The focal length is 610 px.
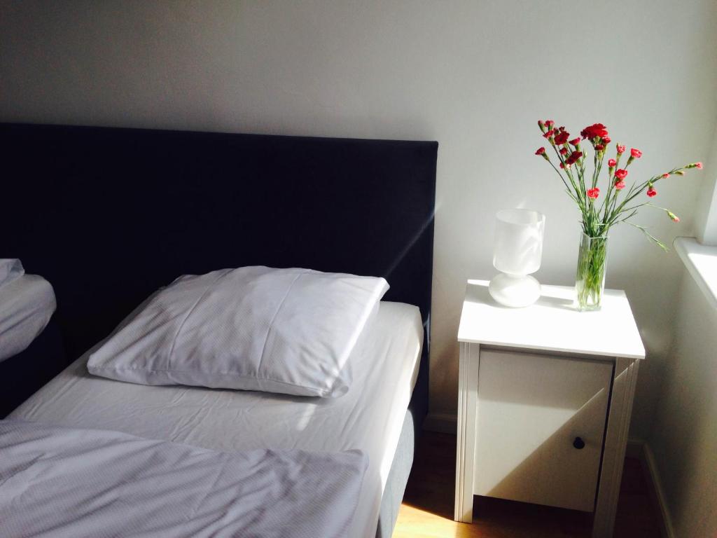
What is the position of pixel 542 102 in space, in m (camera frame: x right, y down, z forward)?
(0.49, -0.45, 1.63)

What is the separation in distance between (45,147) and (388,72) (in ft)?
3.70

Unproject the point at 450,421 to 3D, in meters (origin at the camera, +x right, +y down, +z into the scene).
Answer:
(0.31, 0.51, 2.04)

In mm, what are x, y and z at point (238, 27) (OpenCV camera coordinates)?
(-351, -706, 1772)

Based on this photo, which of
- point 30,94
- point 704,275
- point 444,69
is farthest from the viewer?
point 30,94

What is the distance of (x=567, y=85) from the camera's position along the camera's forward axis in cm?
160

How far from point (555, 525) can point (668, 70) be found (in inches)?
48.9

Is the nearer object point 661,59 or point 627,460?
point 661,59

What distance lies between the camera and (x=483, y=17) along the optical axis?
1.60m

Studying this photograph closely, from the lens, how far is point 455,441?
2016 millimetres

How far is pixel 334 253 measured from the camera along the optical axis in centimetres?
184

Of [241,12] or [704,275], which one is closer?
[704,275]

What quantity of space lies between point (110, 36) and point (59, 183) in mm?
495

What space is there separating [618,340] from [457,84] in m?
0.79

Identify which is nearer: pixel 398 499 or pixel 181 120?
pixel 398 499

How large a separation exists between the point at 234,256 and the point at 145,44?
2.30 feet

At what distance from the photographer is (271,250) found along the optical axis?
188 centimetres

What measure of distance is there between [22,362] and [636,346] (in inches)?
67.6

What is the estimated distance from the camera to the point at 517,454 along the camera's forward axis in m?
1.59

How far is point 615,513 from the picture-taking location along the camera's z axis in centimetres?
159

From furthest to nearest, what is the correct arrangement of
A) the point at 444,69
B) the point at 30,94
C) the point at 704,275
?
the point at 30,94, the point at 444,69, the point at 704,275

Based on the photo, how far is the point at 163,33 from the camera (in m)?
1.83

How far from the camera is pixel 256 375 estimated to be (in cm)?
144
